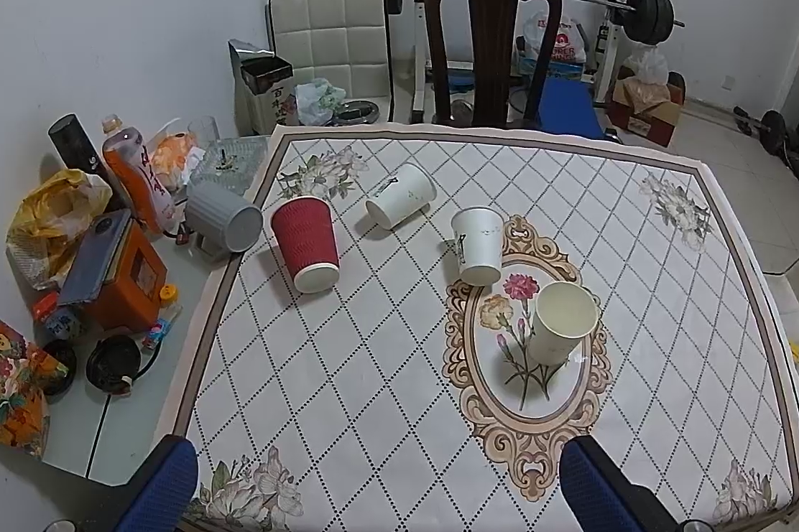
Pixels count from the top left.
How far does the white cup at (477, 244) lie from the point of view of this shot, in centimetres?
53.9 cm.
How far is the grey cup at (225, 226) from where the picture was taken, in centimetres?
57.7 cm.
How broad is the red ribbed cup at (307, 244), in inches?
2.9 in.
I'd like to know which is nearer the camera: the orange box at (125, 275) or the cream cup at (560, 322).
The cream cup.
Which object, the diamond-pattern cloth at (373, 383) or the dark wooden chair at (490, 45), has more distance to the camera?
The dark wooden chair.
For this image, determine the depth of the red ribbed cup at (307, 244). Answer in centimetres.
54.7 cm.
